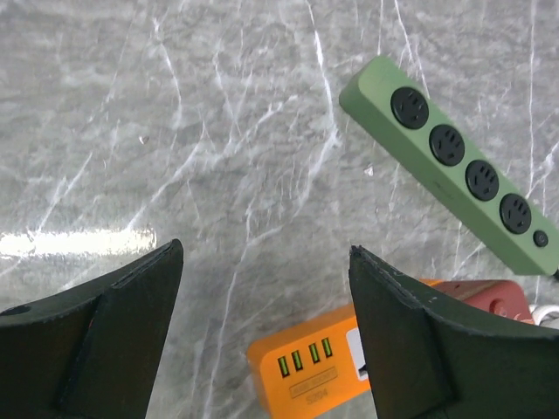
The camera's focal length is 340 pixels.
1. With the camera turning rightward, would whatever is at the centre of the current view leave the shot earlier or later than the green power strip at pixel (x=385, y=102)?
earlier
2. Which way should the green power strip at pixel (x=385, y=102) slide to get farther from the centre of the photo, left or right?
right
